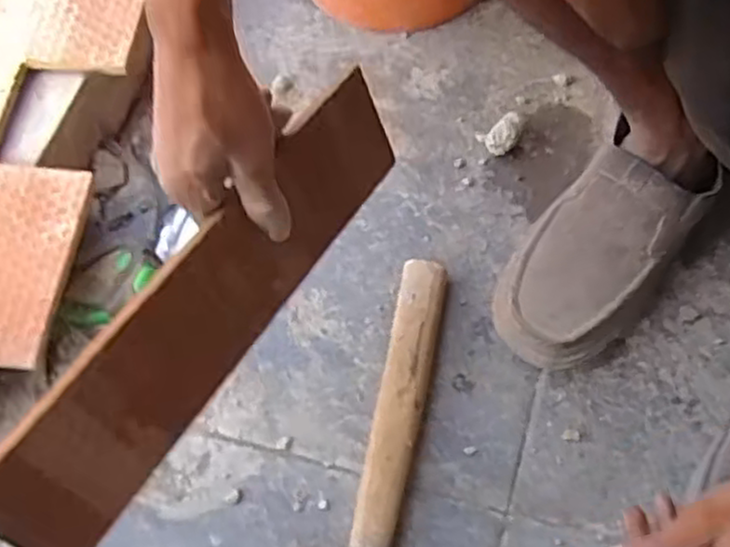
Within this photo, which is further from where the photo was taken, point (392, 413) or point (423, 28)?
point (423, 28)

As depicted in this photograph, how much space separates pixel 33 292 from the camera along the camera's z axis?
0.516 metres

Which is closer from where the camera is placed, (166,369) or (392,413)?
(166,369)

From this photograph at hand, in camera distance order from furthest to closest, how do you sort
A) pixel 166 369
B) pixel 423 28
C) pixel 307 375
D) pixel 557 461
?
pixel 423 28 > pixel 307 375 > pixel 557 461 > pixel 166 369

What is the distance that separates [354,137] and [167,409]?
0.206m

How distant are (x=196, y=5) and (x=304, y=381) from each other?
0.279m

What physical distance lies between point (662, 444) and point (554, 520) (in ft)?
0.309

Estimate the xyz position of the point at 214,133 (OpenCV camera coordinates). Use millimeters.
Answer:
(-72, -68, 376)

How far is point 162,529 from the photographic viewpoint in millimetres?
513

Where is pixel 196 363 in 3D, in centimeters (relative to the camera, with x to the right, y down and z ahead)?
(-9.2, 5.1, 41.7)

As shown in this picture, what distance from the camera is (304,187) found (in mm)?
454

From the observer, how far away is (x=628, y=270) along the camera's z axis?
0.488 metres

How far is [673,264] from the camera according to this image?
1.756 ft

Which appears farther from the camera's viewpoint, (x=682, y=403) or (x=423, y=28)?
(x=423, y=28)

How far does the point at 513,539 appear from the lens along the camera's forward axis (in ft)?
1.572

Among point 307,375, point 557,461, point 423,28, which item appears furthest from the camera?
point 423,28

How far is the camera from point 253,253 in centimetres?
43.3

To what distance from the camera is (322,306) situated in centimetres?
56.8

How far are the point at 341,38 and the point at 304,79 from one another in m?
0.053

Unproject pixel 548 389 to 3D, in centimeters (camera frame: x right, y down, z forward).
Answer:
(13.4, 8.5, 51.6)

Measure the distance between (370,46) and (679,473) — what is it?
0.439 m

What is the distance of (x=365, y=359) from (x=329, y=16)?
31.8cm

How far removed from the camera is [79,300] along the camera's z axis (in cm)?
55.1
